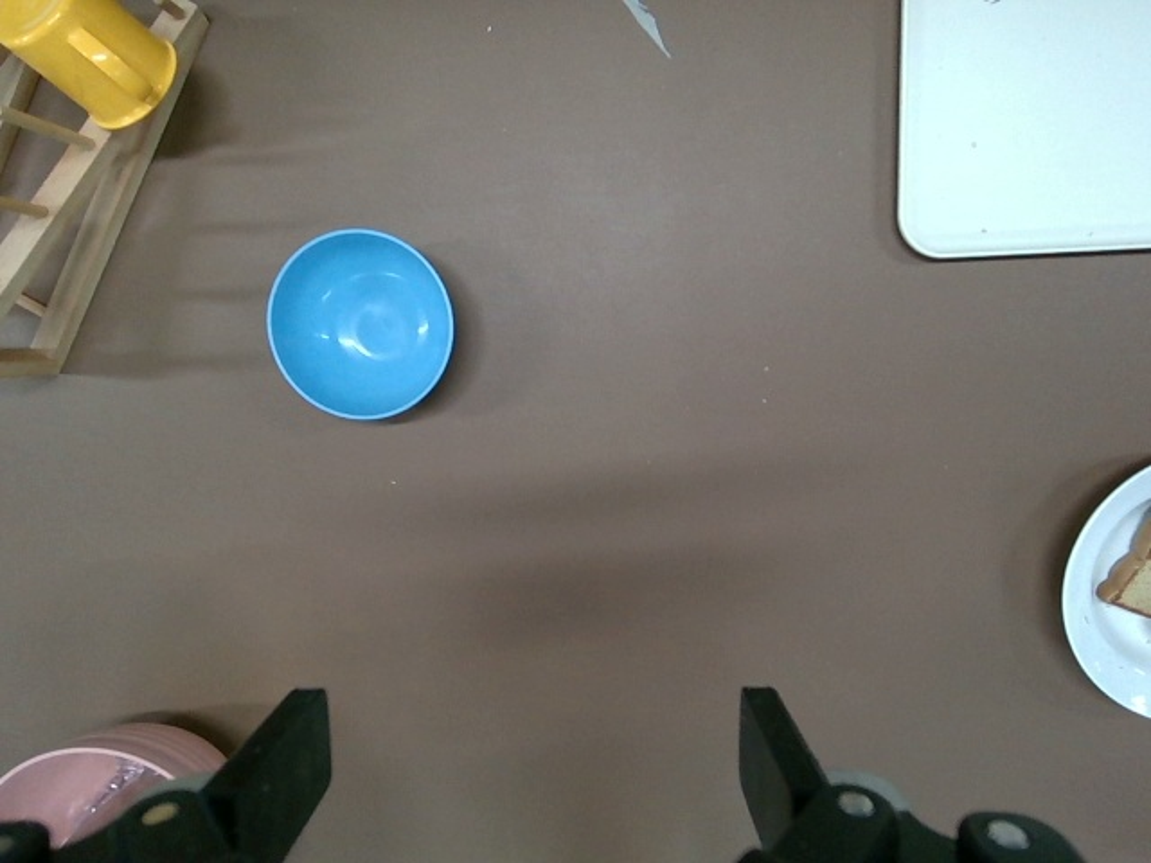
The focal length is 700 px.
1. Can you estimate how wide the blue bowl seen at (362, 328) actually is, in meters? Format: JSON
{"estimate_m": 0.130}
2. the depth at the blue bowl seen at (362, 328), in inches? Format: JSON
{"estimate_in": 21.0}
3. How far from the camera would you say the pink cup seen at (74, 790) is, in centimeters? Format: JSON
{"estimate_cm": 56.2}
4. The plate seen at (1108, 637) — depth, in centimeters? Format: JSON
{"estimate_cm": 54.9}
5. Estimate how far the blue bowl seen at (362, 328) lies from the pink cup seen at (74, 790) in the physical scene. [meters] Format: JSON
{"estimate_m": 0.444}
